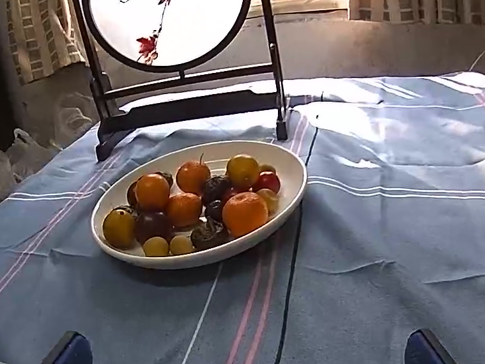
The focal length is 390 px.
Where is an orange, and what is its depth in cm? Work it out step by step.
Location: (245, 210)
Opposite edges: (225, 223), (264, 201)
Size in pixels = sqrt((264 - 225)**2 + (223 - 201)**2) = 45 px
True size ~ 4.4 cm
Depth = focal length * true size / size in pixels = 390 * 4.4 / 45 = 38.1 cm
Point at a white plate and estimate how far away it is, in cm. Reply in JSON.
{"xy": [291, 173], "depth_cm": 46.1}
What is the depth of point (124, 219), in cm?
40.2
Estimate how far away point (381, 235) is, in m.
0.371
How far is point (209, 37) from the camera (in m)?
0.627
